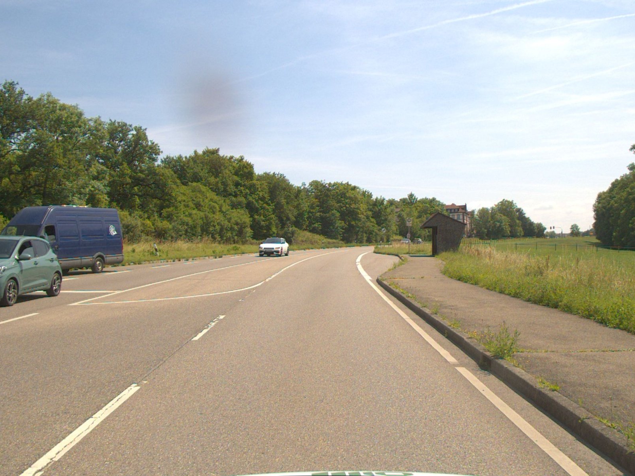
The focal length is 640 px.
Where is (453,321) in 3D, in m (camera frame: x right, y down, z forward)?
(2.19, 1.29, 10.25)

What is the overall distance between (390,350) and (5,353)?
513 cm

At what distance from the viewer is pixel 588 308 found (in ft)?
35.4

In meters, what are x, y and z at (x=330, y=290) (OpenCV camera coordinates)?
(0.40, 1.46, 18.84)

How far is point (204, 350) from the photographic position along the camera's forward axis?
347 inches

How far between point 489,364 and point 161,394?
3.91 m

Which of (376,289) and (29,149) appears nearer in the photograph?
(376,289)

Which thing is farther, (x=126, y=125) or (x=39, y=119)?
(x=126, y=125)

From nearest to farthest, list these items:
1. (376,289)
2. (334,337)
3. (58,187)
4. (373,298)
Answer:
(334,337)
(373,298)
(376,289)
(58,187)

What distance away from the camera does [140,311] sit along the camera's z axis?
1332cm

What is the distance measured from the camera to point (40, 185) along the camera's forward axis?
50741 millimetres

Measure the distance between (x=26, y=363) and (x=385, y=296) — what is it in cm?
1038

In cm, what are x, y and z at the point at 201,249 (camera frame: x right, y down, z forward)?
(-1021, 98, 5675)

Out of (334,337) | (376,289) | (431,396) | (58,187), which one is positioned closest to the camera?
(431,396)

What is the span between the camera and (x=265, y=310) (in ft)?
44.1

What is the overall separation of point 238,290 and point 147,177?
4660cm

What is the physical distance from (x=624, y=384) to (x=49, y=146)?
152 ft

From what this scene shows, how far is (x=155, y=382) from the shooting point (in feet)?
22.3

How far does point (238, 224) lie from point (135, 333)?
6873 centimetres

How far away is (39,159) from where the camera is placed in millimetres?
45530

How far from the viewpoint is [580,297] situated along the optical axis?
37.7ft

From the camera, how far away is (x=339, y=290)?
18.9 m
